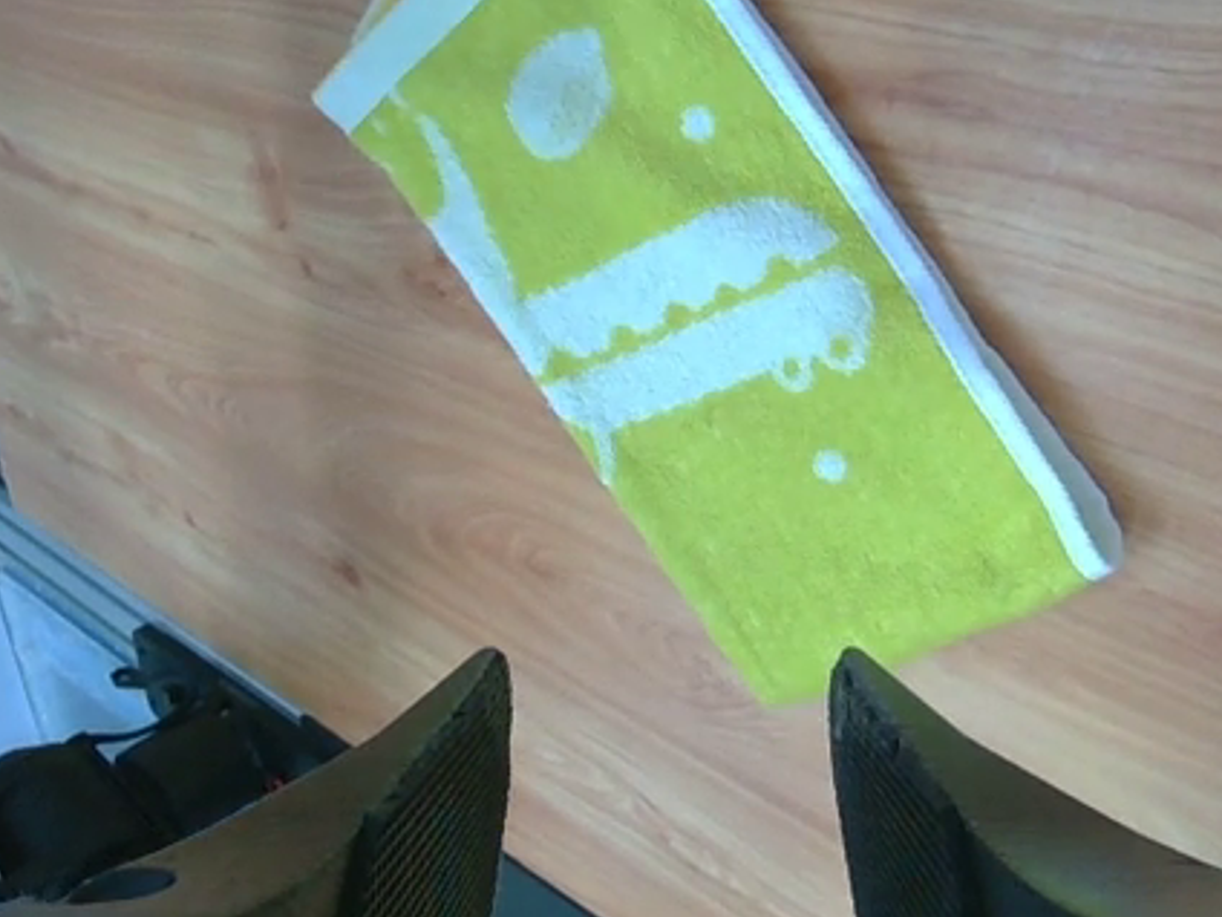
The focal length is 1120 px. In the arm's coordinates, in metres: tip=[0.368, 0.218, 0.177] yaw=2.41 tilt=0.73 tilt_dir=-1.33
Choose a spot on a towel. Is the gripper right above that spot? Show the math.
Towel: at (693, 327)
Where the gripper would land: (1079, 357)
Gap right in the image: about -0.103 m
Gap up in the image: about -0.009 m, ignoring height (the point only appears above the landing spot because of the viewpoint)
Image right, in the arm's axes = (cos(yaw), sin(yaw)) = (cos(2.41), sin(2.41)) = (-0.744, 0.668)
Image up, in the arm's axes = (-sin(yaw), cos(yaw)) = (-0.668, -0.744)
Move = gap right * image right + gap up * image up = -0.103 * (-0.744, 0.668) + (-0.009) * (-0.668, -0.744) = (0.083, -0.062) m
New position = tip + move = (0.368, 0.218) + (0.083, -0.062) = (0.451, 0.156) m
Length of the move = sqrt(0.083^2 + (-0.062)^2) = 0.104 m
Lined up (within 0.02 m)? 0.104 >= 0.02, so no
